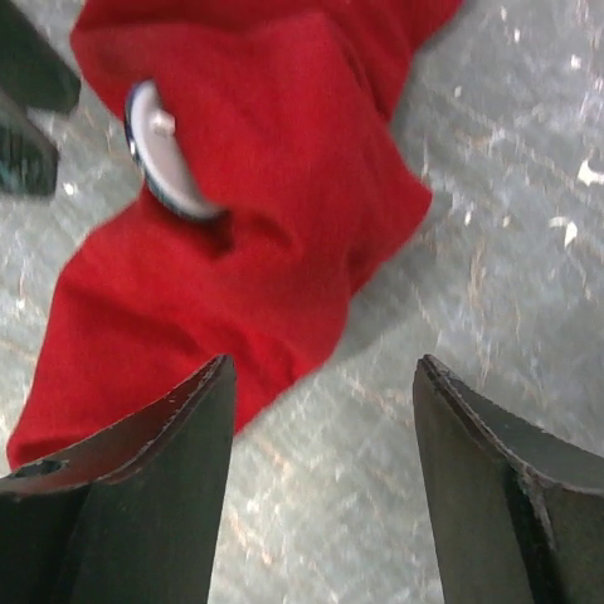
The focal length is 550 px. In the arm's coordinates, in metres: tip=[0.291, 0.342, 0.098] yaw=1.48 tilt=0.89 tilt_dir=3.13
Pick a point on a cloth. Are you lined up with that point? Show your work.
Cloth: pixel (278, 72)
Going straight down, the gripper lands at: (340, 347)
Offset right in the picture ~ -0.013 m
Offset up in the picture ~ 0.082 m
Picture right, in the arm's axes = (cos(yaw), sin(yaw)) = (cos(1.48), sin(1.48)) = (0.091, 0.996)
Picture up, in the arm's axes = (-sin(yaw), cos(yaw)) = (-0.996, 0.091)
Move = offset right * picture right + offset up * picture up = -0.013 * (0.091, 0.996) + 0.082 * (-0.996, 0.091) = (-0.083, -0.005) m
New position = tip + move = (0.291, 0.342) + (-0.083, -0.005) = (0.208, 0.337) m
Length of the move = sqrt((-0.083)**2 + (-0.005)**2) = 0.083 m
Lined up (within 0.02 m)? 0.083 >= 0.02, so no
